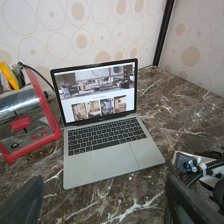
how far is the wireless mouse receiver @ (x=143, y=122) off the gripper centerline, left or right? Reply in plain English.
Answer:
It's 157 mm to the right.
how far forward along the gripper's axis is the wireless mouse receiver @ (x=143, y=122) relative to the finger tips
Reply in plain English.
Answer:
362 mm ahead.
